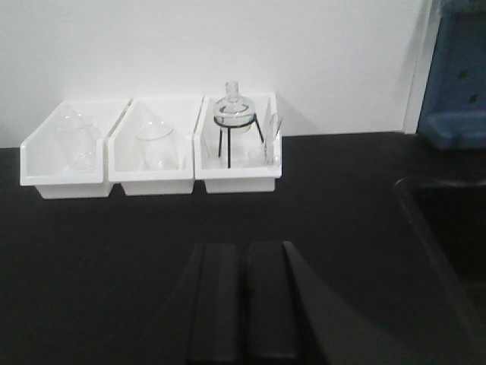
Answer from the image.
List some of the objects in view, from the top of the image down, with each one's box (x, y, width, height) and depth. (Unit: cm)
1. blue plastic container: [418, 0, 68, 149], 80.4 cm
2. clear glass flask: [213, 81, 42, 52], 66.8 cm
3. white plastic bin: [194, 93, 88, 100], 66.0 cm
4. white plastic bin: [109, 96, 94, 99], 69.5 cm
5. white plastic bin: [21, 100, 108, 99], 72.1 cm

